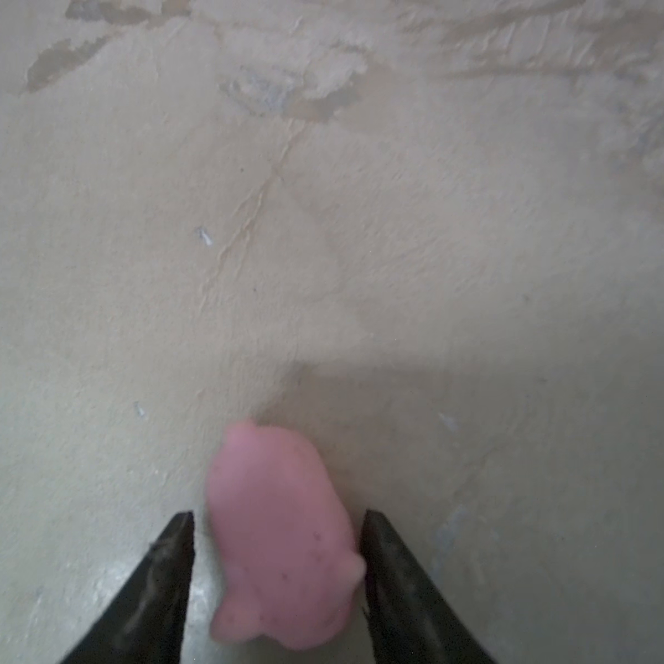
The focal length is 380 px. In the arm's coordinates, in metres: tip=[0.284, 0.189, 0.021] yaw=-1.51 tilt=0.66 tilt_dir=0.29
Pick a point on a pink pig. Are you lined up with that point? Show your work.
Pink pig: pixel (294, 568)
Where the gripper would land if lowered vertically: (274, 540)
Offset right in the image ~ 0.007 m
Offset up in the image ~ 0.000 m
Image right, in the arm's axes = (cos(yaw), sin(yaw)) = (cos(-1.51), sin(-1.51)) = (0.061, -0.998)
Image up, in the arm's axes = (-sin(yaw), cos(yaw)) = (0.998, 0.061)
Move = offset right * image right + offset up * image up = 0.007 * (0.061, -0.998) + 0.000 * (0.998, 0.061) = (0.000, -0.007) m
Goal = tip + move = (0.284, 0.189) + (0.000, -0.007) = (0.284, 0.182) m
Distance to move = sqrt(0.000**2 + (-0.007)**2) = 0.007 m
Lined up (within 0.02 m)? 0.007 < 0.02, so yes
